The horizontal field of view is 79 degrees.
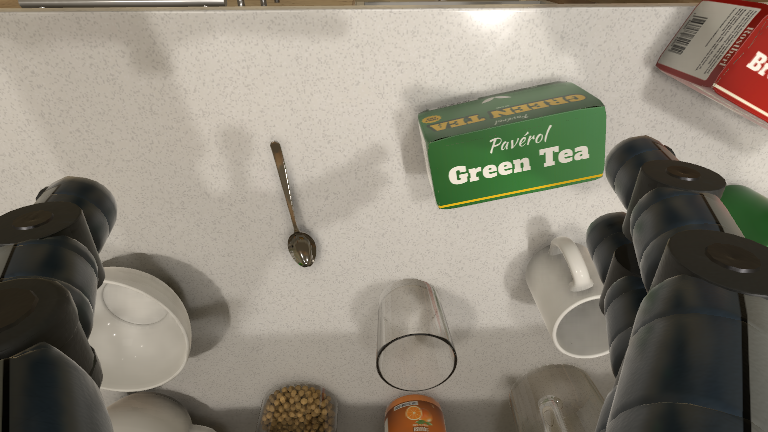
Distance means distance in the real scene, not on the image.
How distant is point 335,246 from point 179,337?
19.9 centimetres

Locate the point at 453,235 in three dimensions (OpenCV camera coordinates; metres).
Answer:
(0.074, 0.021, 0.490)

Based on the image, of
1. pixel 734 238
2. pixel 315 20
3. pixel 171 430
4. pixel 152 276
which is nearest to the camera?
pixel 734 238

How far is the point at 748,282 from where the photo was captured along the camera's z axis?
0.217 feet

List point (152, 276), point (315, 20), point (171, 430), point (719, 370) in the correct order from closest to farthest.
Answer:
point (719, 370), point (315, 20), point (152, 276), point (171, 430)

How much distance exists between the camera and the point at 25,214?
0.336 feet

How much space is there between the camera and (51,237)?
9.6 cm

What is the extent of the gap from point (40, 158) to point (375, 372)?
42.9cm

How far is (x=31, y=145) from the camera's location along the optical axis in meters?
0.424

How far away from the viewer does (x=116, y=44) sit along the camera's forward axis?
1.259ft

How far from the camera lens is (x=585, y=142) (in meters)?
0.359

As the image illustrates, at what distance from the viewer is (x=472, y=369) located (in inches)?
23.31

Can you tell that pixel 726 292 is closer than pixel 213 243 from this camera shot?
Yes

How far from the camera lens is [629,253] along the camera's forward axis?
0.114 metres

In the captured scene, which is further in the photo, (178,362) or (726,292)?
(178,362)

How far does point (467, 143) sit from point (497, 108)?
0.165 feet

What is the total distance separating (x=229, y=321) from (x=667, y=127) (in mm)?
503

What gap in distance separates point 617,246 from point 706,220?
0.039 meters

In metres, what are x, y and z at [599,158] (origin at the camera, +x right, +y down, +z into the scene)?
(0.171, -0.046, 0.367)

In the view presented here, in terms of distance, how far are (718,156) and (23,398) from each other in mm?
552

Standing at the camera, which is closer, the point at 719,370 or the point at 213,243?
the point at 719,370

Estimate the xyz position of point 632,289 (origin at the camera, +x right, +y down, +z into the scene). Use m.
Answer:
(0.056, 0.016, 0.104)

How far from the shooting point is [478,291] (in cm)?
52.9
